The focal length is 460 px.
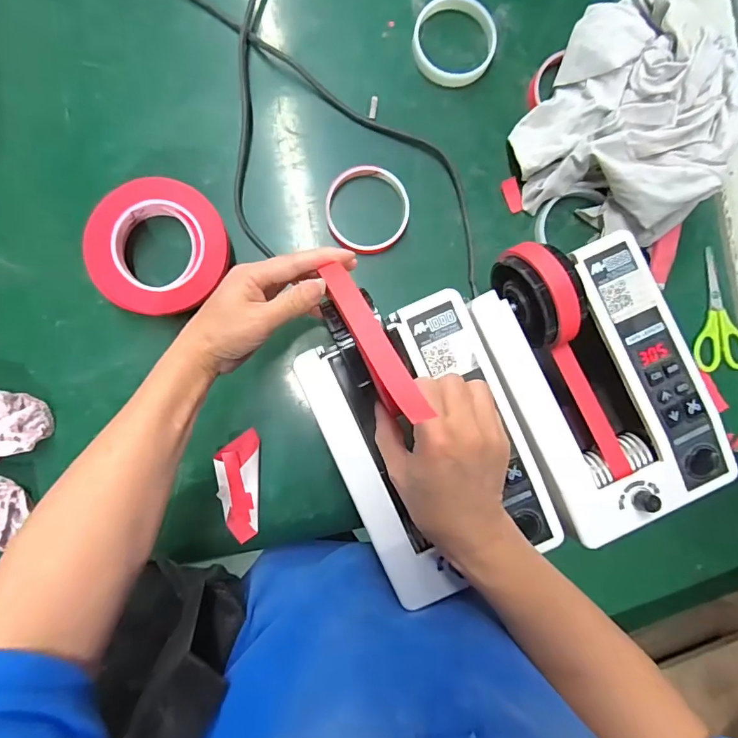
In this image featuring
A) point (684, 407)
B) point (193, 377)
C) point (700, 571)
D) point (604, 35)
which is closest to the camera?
point (193, 377)

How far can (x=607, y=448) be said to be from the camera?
14.19 inches

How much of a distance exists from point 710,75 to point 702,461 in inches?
13.86

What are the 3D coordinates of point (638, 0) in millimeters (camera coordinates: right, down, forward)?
(274, -376, 479)

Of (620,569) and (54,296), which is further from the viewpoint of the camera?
(620,569)

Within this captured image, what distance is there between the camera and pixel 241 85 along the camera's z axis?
0.455 metres

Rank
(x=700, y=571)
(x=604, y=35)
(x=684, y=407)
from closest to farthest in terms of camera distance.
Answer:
1. (x=684, y=407)
2. (x=604, y=35)
3. (x=700, y=571)

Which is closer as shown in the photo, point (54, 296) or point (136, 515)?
point (136, 515)

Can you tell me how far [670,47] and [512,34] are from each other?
151mm

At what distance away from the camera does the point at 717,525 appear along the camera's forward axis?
128.3cm

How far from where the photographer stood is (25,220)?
450mm

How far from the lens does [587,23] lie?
450mm

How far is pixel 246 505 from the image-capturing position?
0.459 m

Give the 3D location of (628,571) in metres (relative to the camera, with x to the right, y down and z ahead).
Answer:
(0.723, 0.564, 1.316)

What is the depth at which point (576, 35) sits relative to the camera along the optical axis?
45.4 centimetres

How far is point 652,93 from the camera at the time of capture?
43.2 cm

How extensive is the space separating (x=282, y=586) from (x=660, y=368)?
36.8cm

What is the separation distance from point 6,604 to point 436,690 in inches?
8.48

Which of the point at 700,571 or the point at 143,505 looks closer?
the point at 143,505

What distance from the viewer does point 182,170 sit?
0.461 metres

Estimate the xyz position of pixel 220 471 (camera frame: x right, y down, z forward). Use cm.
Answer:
(-14.8, 10.2, 45.6)

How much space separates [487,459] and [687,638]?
4.703ft

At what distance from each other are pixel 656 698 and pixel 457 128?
483 millimetres
